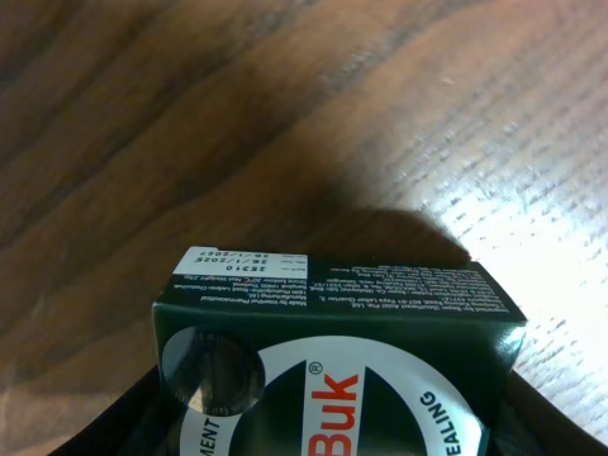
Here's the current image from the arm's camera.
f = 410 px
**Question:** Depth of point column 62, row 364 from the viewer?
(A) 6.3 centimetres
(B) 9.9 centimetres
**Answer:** B

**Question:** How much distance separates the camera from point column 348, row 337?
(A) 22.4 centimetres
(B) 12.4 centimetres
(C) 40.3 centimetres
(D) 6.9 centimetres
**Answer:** D

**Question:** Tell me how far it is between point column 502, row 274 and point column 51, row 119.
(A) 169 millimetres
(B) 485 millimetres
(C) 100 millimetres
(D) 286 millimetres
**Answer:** C

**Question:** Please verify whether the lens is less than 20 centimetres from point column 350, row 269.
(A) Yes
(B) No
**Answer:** A

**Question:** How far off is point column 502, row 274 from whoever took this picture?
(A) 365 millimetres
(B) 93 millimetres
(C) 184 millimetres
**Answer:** B

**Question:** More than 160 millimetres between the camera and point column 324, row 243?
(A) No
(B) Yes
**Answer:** A

